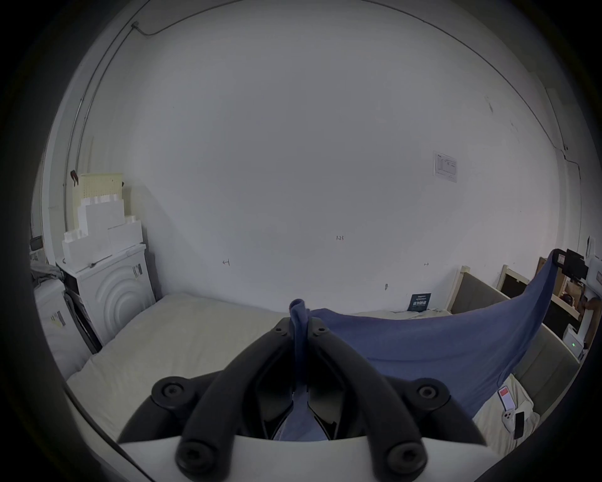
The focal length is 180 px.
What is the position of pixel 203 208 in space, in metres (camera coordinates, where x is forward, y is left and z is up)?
(0.922, 0.573, 0.194)

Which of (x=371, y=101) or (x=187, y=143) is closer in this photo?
(x=371, y=101)

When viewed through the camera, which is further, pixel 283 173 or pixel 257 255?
pixel 257 255

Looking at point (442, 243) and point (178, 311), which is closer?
point (178, 311)

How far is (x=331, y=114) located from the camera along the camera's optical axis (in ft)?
2.559

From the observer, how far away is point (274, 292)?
1016 millimetres

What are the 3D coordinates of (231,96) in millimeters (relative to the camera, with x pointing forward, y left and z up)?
(759, 408, 848)

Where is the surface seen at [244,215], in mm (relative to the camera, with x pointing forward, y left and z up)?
(924, 310, 141)

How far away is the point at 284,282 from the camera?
3.270 feet

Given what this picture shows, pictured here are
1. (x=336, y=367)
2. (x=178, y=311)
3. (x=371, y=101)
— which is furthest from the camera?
(x=178, y=311)

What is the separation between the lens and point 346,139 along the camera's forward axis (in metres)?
0.813

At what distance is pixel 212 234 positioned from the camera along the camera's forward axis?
0.954m

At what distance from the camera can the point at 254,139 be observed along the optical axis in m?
0.828

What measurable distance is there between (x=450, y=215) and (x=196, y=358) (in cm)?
157.1

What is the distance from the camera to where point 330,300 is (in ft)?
3.327

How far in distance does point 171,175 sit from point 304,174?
84.3 centimetres

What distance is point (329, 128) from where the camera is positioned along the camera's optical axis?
80.2 centimetres

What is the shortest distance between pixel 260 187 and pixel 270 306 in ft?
2.279

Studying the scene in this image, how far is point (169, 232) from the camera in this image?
96.4cm

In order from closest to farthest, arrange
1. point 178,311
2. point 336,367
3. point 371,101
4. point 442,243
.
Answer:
1. point 336,367
2. point 371,101
3. point 178,311
4. point 442,243

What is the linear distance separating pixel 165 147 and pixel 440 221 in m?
1.828

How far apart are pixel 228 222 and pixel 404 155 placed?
106.2cm

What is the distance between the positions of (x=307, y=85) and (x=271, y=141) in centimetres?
40.3
